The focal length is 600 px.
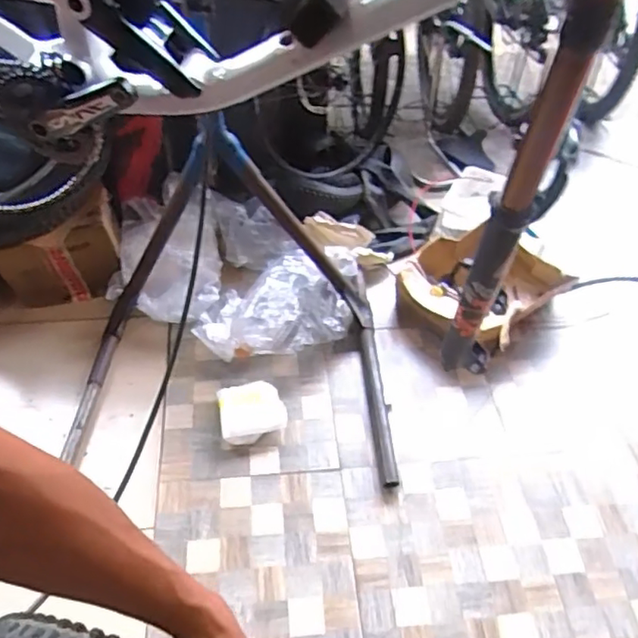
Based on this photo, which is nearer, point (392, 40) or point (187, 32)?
point (187, 32)

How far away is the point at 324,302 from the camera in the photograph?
156.1cm

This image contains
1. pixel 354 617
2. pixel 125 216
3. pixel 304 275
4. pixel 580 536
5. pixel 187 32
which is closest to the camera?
pixel 187 32

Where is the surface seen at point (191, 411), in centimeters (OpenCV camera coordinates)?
(-30.5, 22.0, 143.5)

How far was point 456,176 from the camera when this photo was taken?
6.574 feet

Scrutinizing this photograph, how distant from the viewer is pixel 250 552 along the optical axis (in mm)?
1221

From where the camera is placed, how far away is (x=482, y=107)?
8.314 feet

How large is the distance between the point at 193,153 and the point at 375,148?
2.825ft

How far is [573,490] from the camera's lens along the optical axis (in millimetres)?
1330

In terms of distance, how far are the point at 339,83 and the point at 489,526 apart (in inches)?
49.21

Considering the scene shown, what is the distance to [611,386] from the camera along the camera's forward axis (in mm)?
1528

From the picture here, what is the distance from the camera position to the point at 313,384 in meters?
1.498

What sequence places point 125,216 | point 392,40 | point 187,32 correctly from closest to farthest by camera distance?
1. point 187,32
2. point 125,216
3. point 392,40

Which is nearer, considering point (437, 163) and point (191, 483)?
point (191, 483)

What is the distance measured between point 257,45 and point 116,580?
0.606 m

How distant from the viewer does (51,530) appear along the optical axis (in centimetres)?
38.4

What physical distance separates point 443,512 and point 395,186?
3.342 ft

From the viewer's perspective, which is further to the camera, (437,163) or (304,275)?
(437,163)

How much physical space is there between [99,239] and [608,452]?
134.0 centimetres

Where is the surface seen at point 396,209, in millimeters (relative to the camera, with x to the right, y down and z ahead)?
(242, -342, 1877)

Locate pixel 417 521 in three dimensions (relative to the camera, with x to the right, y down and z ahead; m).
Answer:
(0.209, 0.428, 1.268)

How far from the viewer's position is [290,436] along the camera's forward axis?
139.9cm

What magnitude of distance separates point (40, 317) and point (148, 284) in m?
0.329
